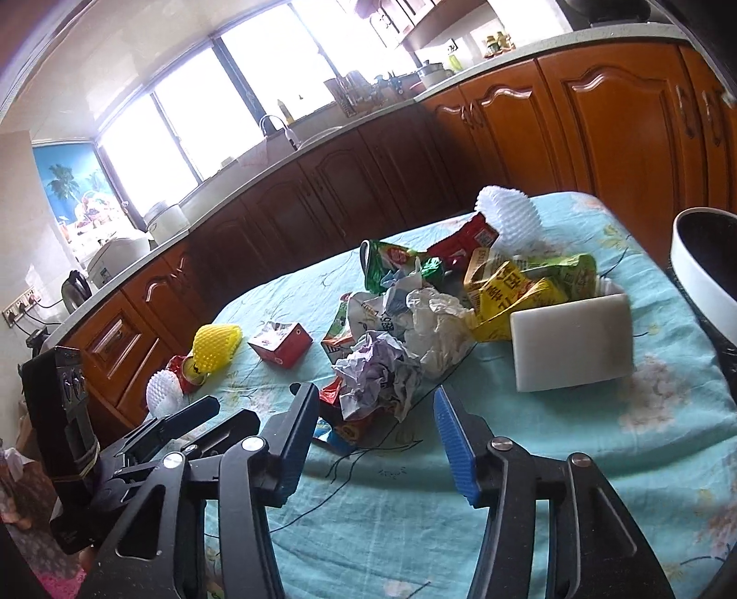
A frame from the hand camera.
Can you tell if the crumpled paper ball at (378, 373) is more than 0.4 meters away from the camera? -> no
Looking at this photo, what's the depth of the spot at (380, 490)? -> approximately 0.160 meters
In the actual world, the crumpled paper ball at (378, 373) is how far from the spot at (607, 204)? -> approximately 0.847 meters
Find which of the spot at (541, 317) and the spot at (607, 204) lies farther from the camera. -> the spot at (607, 204)
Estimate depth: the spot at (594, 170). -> approximately 0.536 meters
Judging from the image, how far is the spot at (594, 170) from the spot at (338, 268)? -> approximately 0.754 meters
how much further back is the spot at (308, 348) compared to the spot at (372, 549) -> approximately 0.207 meters
